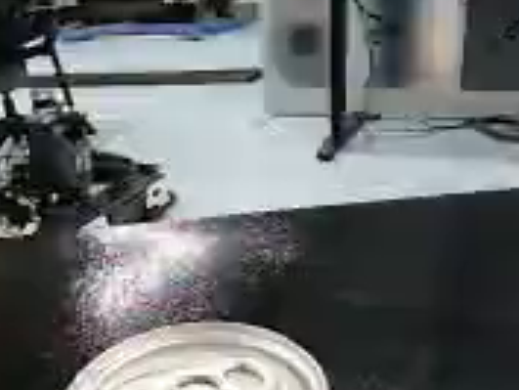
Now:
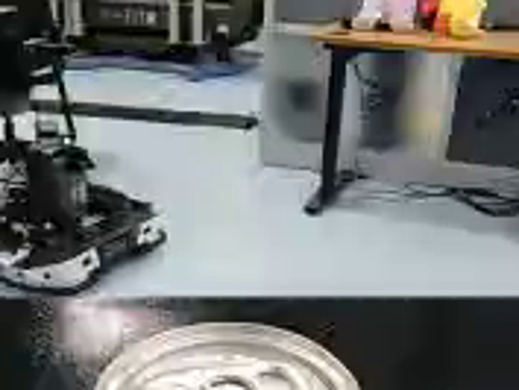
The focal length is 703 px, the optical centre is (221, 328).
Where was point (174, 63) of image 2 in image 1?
[171, 23]
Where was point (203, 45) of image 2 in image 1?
[200, 1]
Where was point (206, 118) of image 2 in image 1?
[208, 76]
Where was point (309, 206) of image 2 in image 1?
[321, 153]
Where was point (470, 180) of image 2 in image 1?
[488, 107]
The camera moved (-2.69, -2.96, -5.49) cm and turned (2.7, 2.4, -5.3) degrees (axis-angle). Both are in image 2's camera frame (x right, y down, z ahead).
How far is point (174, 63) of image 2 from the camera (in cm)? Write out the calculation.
Match in image 1: (171, 23)
Lens distortion: small
Without the rotation = (171, 23) rotated by (-2.7, -2.4, 5.3) degrees = (169, 56)
Disparity in y = 56 - 63 = -7 px, too small to triangulate
Estimated depth: about 570.7 cm
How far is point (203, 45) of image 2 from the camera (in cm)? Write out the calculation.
Match in image 1: (200, 1)
Lens distortion: small
Without the rotation = (200, 1) rotated by (-2.7, -2.4, 5.3) degrees = (199, 38)
Disparity in y = 38 - 45 = -7 px, too small to triangulate
Estimated depth: about 548.7 cm
